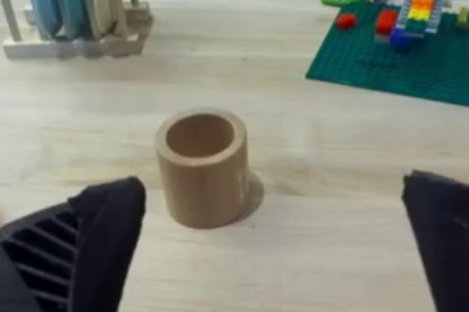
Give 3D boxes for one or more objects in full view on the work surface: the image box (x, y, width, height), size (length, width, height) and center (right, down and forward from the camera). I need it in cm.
1. wooden cup: [155, 108, 94, 121]; [5.7, 5.4, 5.8]; [-1.9, 1.1, 38.0] cm

